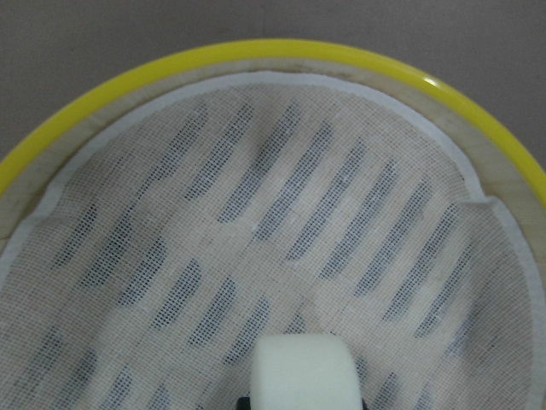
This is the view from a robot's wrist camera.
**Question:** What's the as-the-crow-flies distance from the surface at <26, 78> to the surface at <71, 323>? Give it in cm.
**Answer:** 10.7

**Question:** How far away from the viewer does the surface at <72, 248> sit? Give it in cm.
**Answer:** 14.3

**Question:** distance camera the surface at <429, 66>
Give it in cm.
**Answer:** 19.0

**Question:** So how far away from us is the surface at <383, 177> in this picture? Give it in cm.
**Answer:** 16.1

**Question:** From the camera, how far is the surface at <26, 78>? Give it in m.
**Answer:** 0.172

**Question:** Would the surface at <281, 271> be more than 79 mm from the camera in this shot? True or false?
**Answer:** true

